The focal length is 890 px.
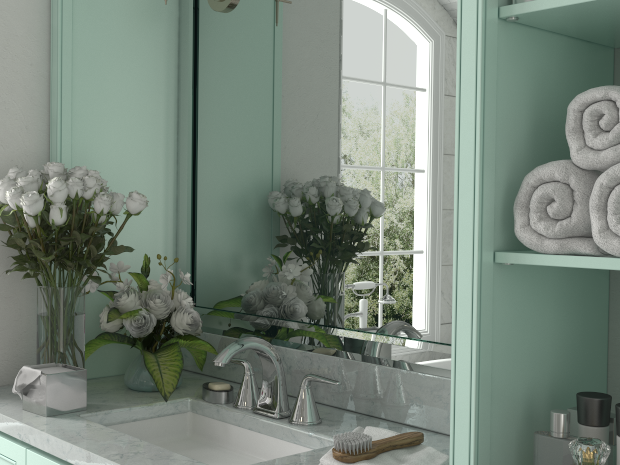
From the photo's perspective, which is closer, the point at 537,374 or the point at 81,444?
the point at 537,374

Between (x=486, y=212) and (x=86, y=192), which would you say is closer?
(x=486, y=212)

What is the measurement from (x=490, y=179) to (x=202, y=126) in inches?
57.1

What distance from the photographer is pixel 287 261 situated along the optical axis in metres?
2.50

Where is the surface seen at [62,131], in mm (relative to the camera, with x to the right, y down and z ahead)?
(-727, -297, 2578)

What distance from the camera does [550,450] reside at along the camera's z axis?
14.6ft

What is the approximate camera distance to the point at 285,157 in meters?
2.50

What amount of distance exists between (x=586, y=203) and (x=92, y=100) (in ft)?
5.52

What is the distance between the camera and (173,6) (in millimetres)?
2838

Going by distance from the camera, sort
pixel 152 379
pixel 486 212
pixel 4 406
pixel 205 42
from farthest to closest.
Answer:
pixel 205 42
pixel 152 379
pixel 4 406
pixel 486 212

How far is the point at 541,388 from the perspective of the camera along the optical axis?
1.64 m

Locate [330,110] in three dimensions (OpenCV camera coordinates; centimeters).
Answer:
(5, -33, 237)

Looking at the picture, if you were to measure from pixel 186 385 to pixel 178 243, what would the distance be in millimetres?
494

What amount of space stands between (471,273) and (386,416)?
0.81 metres

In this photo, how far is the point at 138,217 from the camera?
277 centimetres

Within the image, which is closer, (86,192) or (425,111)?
(425,111)

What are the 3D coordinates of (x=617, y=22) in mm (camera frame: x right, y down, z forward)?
(528, -361, 1544)

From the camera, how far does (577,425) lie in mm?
1587

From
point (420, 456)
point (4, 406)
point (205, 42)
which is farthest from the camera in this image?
point (205, 42)

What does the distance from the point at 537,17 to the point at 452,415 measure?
69 cm

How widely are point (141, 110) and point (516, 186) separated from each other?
1.52m

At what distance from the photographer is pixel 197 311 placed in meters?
2.79

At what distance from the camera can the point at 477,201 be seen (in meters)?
1.49
